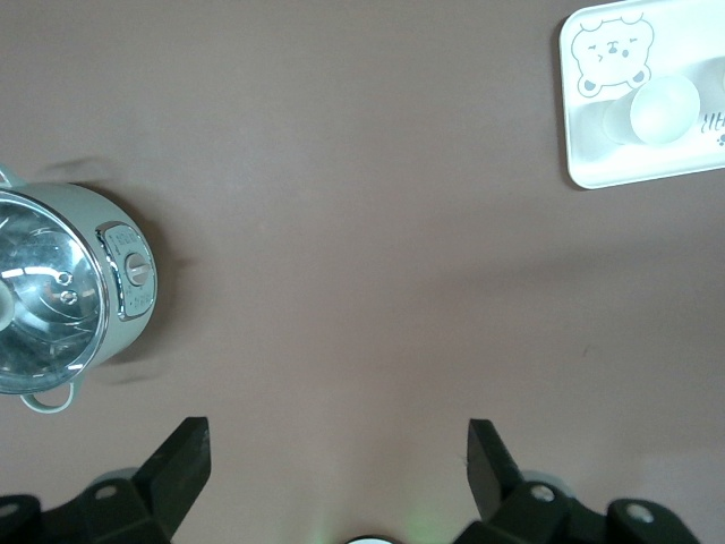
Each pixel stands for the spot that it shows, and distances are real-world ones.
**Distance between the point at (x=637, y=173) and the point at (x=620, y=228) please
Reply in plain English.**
The direct distance between the point at (x=637, y=173) and the point at (x=620, y=228) works out to 7.4 cm.

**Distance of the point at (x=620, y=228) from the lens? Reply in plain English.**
The estimated depth of the point at (x=620, y=228) from the camera is 60.1 cm.

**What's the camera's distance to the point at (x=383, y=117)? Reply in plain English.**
The depth of the point at (x=383, y=117) is 57.5 cm.

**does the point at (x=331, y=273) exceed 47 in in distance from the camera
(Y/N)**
N.

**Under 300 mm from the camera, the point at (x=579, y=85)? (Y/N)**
N.

